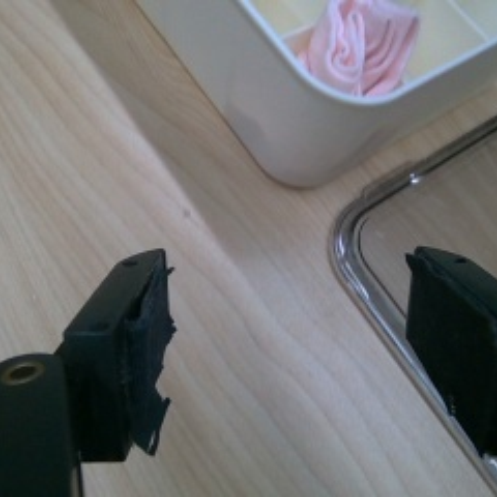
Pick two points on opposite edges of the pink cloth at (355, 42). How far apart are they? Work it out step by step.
Physical size: about 4.5 cm
Endpoints: (315, 28), (407, 61)
Size in the image = sqrt((407 - 315)^2 + (61 - 28)^2) = 98 px
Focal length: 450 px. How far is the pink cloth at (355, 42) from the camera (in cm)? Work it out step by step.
Depth = focal length * physical size / size in the image = 450 * 4.5 / 98 = 20.7 cm
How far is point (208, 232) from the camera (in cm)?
21.1
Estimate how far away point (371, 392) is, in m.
0.199
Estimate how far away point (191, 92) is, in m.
0.239
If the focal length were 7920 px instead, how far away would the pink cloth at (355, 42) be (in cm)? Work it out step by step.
Depth = focal length * physical size / size in the image = 7920 * 4.5 / 98 = 363.7 cm
